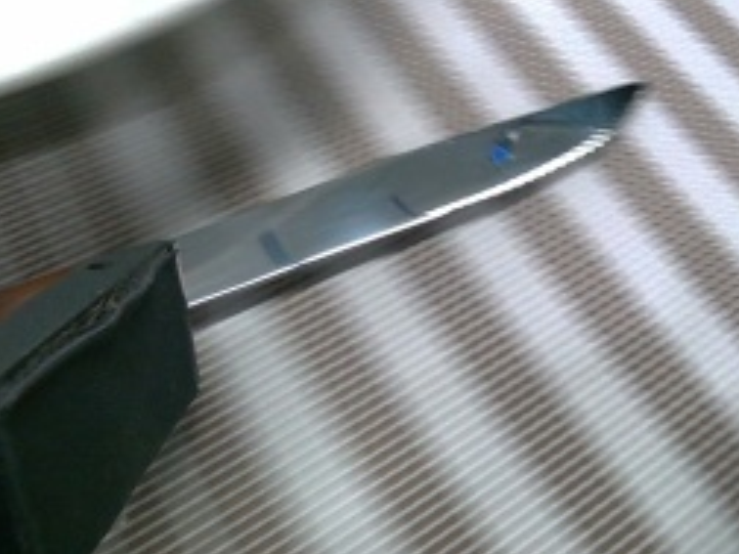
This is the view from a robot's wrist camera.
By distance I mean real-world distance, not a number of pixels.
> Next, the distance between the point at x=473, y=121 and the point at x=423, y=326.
1.8 in
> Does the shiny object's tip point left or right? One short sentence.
It points to the right.
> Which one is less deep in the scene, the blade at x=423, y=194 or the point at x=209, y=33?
The blade at x=423, y=194
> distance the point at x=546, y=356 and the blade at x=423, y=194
1.5 in
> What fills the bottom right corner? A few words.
a striped, ribbed mat or cloth
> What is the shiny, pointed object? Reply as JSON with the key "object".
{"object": "knife"}
